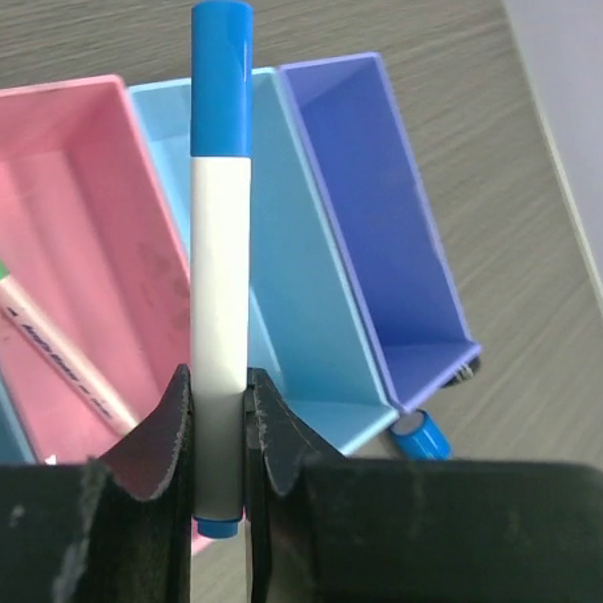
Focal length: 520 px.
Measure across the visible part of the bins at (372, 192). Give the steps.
Physical size: about 16.6 cm
Opposite edges: (327, 59), (439, 385)
Apparent size = sqrt((439 - 327)^2 + (385 - 59)^2) = 345 px
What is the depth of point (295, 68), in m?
0.230
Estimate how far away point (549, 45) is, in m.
0.539
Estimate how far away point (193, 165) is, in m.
0.110
